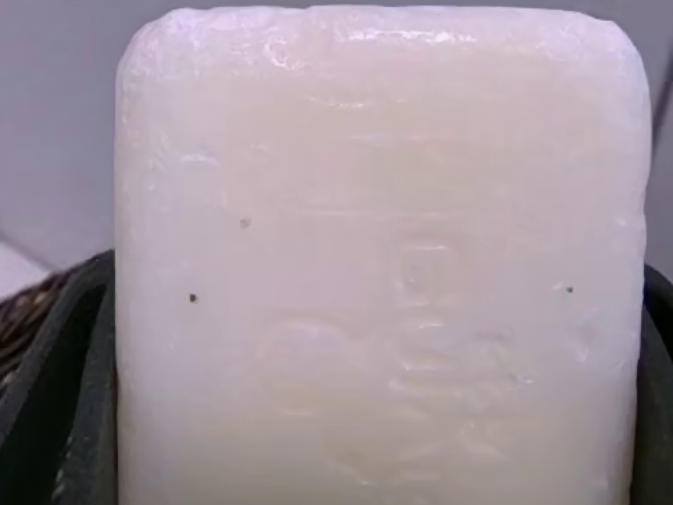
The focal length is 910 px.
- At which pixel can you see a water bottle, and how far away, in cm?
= not found
